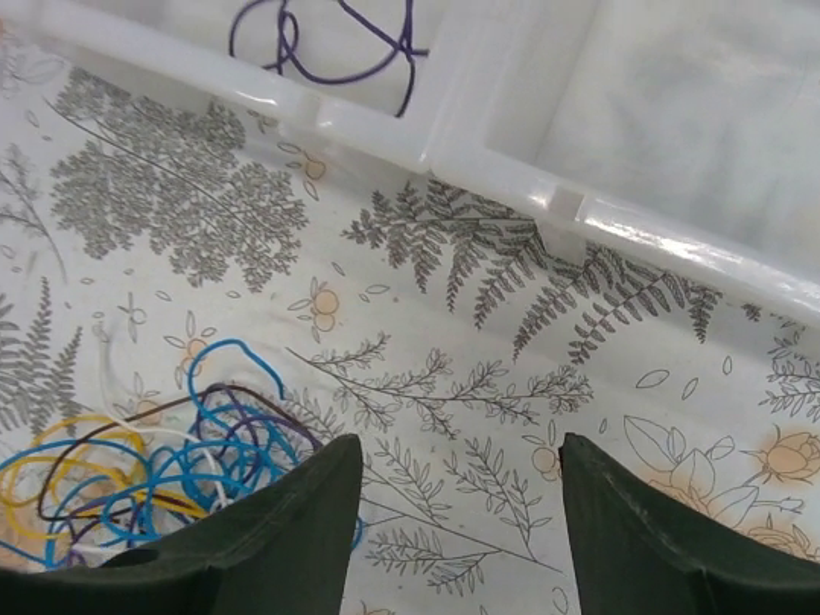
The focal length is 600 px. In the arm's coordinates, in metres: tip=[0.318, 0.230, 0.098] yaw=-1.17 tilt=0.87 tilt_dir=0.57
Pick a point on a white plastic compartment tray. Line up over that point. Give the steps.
White plastic compartment tray: pixel (750, 145)
Where the gripper would land: (504, 419)
Error right in the image: about 0.085 m
Error up in the image: about 0.096 m
Image right, in the arm's axes = (cos(yaw), sin(yaw)) = (cos(-1.17), sin(-1.17)) = (0.390, -0.921)
Image up, in the arm's axes = (-sin(yaw), cos(yaw)) = (0.921, 0.390)
Move = error right * image right + error up * image up = 0.085 * (0.390, -0.921) + 0.096 * (0.921, 0.390) = (0.122, -0.041) m
Goal = tip + move = (0.318, 0.230) + (0.122, -0.041) = (0.440, 0.189) m
Length of the move = sqrt(0.122^2 + (-0.041)^2) = 0.129 m
Lined up before the move (within 0.02 m)? 0.129 >= 0.02, so no
